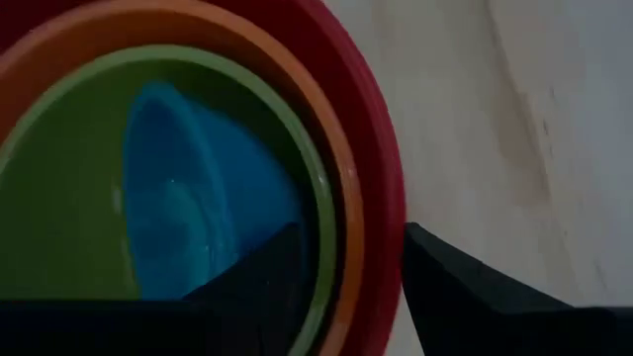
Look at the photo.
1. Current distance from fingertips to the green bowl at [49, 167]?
14.1 centimetres
